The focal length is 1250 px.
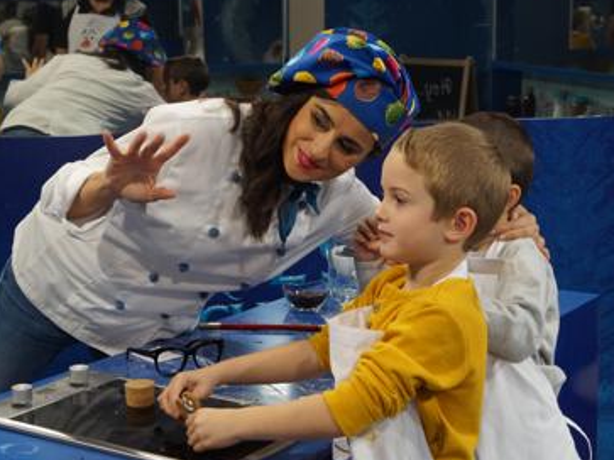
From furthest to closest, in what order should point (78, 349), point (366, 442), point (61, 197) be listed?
point (78, 349), point (61, 197), point (366, 442)

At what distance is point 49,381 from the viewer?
2.20 m

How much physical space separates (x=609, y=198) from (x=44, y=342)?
201cm

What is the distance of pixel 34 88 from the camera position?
10.9ft

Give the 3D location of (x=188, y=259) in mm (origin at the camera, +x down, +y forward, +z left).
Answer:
(59, 2479, 234)

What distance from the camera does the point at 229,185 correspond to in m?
2.43

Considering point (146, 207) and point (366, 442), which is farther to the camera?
point (146, 207)

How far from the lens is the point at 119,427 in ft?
6.38

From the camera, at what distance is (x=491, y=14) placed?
3668 mm

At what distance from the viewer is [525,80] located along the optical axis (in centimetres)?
377

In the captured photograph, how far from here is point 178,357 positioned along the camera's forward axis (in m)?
2.38

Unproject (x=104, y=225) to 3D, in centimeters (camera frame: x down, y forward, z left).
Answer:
(-1, 247, 40)

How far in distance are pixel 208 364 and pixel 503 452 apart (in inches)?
23.4

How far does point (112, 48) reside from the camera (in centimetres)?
334

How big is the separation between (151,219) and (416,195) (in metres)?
0.75

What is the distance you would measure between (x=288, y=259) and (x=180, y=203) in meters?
0.30

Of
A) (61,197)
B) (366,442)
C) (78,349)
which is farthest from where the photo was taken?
(78,349)

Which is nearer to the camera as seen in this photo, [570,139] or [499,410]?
[499,410]

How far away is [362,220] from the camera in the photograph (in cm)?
272

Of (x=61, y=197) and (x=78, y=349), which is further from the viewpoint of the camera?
(x=78, y=349)

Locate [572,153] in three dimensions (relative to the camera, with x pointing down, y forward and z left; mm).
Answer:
(-240, 3869, -829)

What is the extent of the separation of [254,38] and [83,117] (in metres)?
0.51

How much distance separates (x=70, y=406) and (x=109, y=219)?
506 mm
